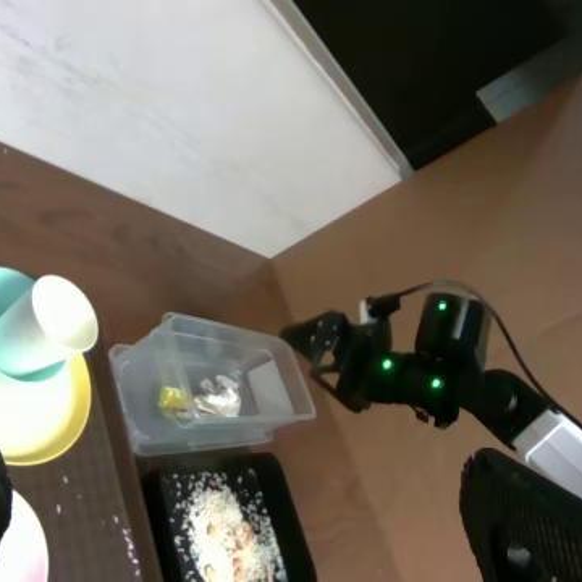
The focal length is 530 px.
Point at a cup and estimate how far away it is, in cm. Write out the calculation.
Pixel: (44, 330)
Opposite edges: (4, 372), (83, 293)
Size in pixels = sqrt((83 - 4)^2 + (372 - 293)^2) = 112 px
Physical size ≈ 10.1 cm
Depth = focal length * physical size / size in pixels = 530 * 10.1 / 112 = 47.8 cm
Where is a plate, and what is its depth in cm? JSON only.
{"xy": [29, 421], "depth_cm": 49.4}
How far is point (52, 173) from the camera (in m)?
0.73
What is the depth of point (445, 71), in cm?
102.5
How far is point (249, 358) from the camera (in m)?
0.85
